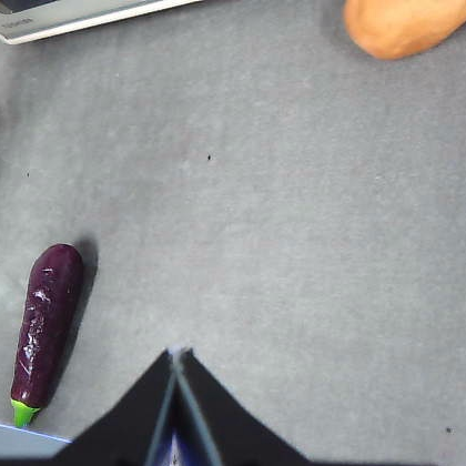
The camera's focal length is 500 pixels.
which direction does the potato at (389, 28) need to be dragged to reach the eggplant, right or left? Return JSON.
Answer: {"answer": "left"}
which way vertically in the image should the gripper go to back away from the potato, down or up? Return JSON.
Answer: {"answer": "down"}
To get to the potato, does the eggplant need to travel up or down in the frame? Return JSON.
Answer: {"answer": "up"}
